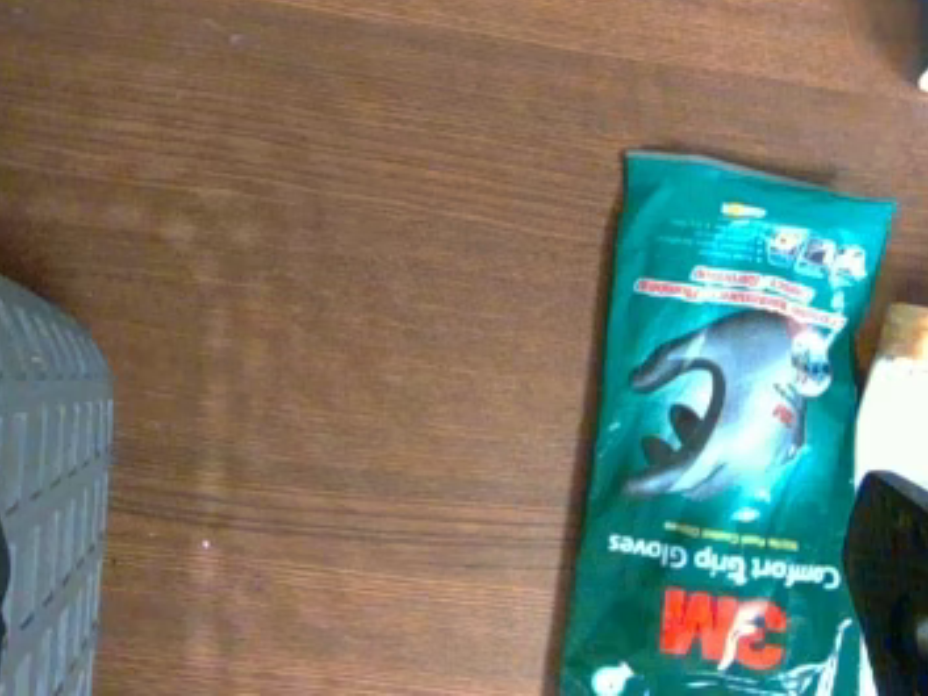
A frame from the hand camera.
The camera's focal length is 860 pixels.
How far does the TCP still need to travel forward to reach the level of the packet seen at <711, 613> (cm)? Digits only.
21.1
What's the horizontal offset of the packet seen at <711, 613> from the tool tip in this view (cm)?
right 13.3
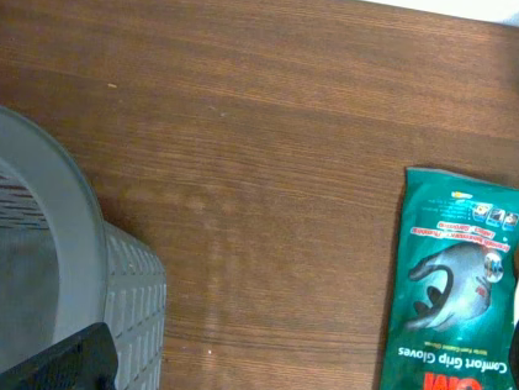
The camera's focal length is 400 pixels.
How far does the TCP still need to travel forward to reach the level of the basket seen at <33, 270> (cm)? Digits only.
25.4
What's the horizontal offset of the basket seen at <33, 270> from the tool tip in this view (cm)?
left 28.2
